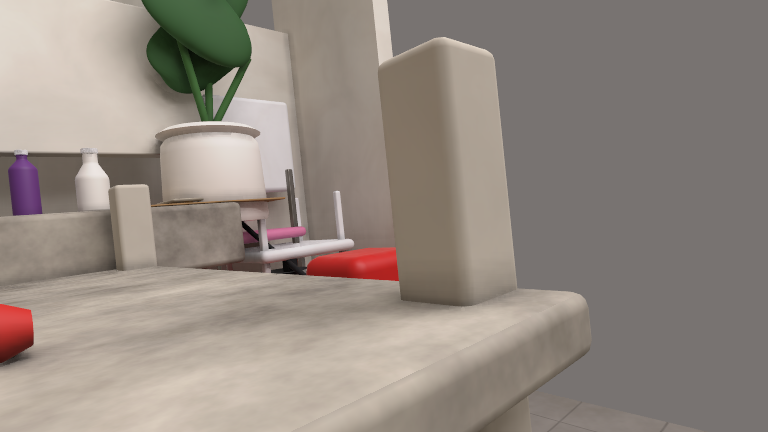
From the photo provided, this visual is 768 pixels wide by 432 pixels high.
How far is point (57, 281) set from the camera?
1103 millimetres

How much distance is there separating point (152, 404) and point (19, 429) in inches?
2.40

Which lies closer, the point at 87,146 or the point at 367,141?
the point at 87,146

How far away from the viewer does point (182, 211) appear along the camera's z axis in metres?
1.463

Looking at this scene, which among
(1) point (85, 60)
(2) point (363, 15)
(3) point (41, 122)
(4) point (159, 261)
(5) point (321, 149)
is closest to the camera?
(4) point (159, 261)

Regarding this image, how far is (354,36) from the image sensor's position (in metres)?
2.210

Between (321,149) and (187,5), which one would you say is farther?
(321,149)

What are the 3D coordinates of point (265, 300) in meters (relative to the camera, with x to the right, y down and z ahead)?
(-0.140, 0.100, 0.522)

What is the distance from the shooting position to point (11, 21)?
1497 mm

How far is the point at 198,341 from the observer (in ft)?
1.186

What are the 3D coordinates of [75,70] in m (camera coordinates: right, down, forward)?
(-1.123, -0.530, 1.614)

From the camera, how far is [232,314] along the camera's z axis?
0.459 meters

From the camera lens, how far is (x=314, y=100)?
249.6 cm

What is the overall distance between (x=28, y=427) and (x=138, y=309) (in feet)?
1.153

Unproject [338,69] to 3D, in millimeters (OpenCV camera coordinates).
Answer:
(-238, -767, 2321)

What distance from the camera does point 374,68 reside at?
2126 mm

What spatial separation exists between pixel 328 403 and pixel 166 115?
189.1 centimetres

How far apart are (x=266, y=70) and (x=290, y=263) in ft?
4.155

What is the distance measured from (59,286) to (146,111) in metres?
1.015

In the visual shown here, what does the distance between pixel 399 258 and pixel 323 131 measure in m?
2.113

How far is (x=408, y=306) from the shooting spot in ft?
1.349

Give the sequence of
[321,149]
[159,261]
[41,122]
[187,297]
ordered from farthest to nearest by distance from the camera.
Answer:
[321,149], [41,122], [159,261], [187,297]
